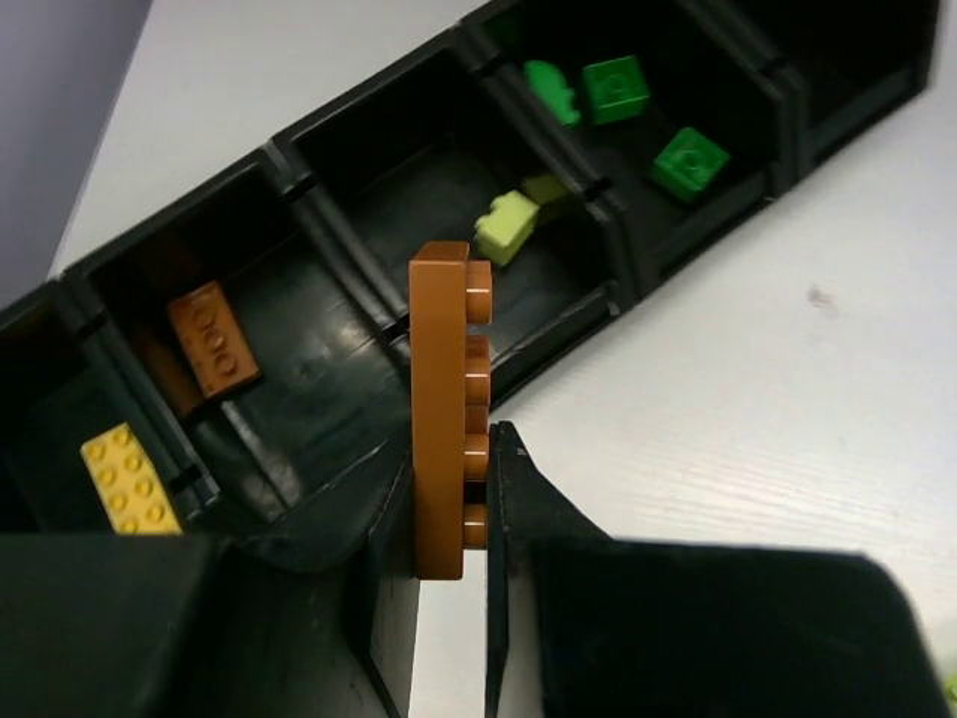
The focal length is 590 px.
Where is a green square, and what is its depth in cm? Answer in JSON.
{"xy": [616, 83], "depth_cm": 36.9}
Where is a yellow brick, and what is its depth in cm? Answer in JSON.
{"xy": [127, 485], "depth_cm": 32.5}
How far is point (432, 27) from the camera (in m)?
0.41
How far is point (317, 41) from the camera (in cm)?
40.3
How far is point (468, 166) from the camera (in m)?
0.38
